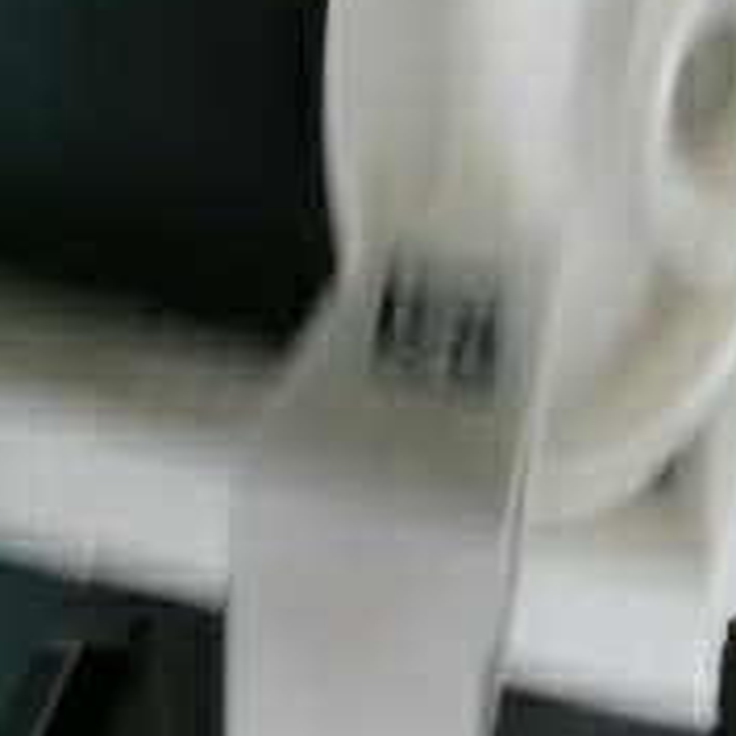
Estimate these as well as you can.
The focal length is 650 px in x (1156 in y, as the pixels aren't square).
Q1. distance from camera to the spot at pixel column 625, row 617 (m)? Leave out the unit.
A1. 0.165

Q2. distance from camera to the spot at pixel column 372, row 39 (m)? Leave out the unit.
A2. 0.143

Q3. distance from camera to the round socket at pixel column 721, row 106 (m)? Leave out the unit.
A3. 0.145

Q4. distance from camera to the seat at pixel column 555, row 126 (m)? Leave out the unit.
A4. 0.152

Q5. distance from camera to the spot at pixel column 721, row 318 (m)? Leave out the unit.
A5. 0.147

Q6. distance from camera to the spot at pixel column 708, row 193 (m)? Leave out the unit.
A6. 0.144

